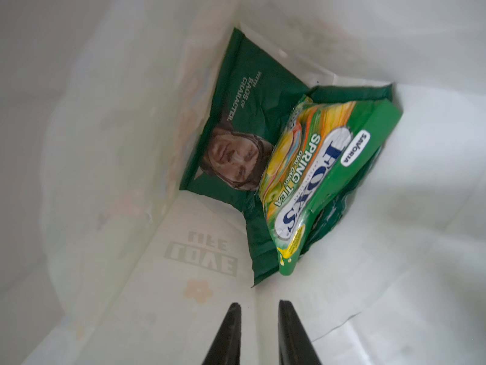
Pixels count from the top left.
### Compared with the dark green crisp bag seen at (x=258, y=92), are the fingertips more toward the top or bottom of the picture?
bottom

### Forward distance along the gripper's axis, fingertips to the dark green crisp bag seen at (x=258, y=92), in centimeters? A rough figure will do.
21cm

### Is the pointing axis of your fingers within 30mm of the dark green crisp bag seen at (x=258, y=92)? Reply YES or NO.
NO

